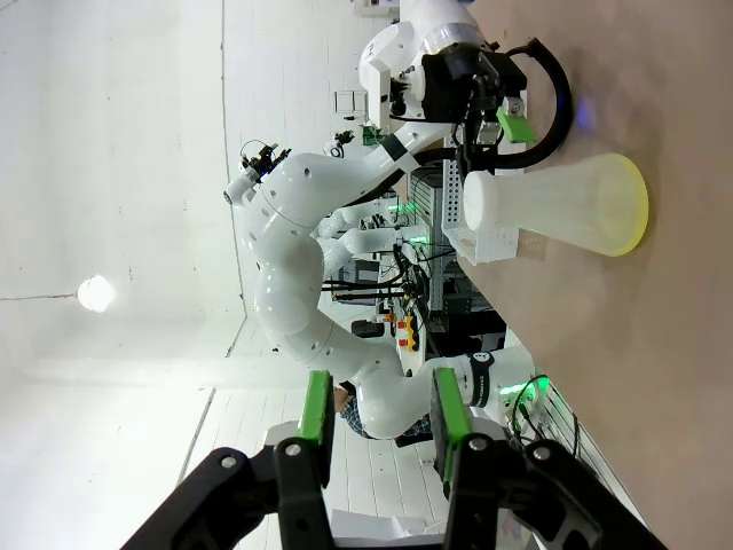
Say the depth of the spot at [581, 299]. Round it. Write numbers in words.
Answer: forty-six centimetres
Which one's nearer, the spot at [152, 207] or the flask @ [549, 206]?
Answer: the flask @ [549, 206]
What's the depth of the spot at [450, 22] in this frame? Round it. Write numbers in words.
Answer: forty-one centimetres
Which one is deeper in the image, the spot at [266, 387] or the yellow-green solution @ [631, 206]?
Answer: the spot at [266, 387]
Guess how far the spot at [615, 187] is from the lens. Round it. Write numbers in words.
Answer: thirty-four centimetres
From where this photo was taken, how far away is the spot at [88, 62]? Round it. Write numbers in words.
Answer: three hundred twenty-five centimetres
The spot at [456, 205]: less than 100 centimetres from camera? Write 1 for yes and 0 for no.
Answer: 1
